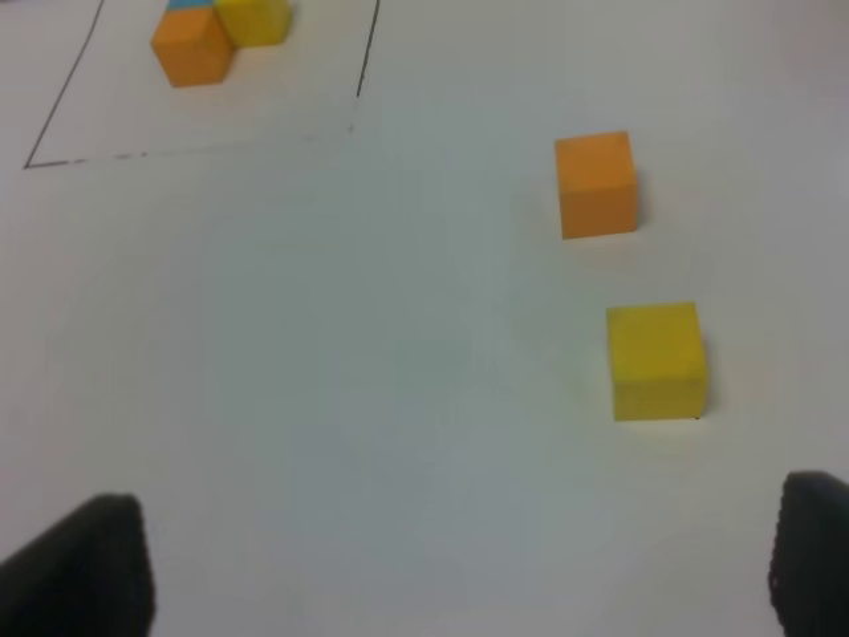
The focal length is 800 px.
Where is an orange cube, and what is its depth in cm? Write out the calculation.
Location: (594, 182)
Opposite edges: (592, 134), (602, 235)
Apparent size = sqrt((602 - 592)**2 + (235 - 134)**2) = 101 px
Physical size ~ 5.7 cm
Distance from the camera = focal length * physical size / apparent size = 800 * 5.7 / 101 = 45.1 cm
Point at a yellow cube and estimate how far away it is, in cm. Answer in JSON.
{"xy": [655, 360], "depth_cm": 35.8}
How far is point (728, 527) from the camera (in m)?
0.345
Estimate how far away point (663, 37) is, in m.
0.548
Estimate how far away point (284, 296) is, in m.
0.474
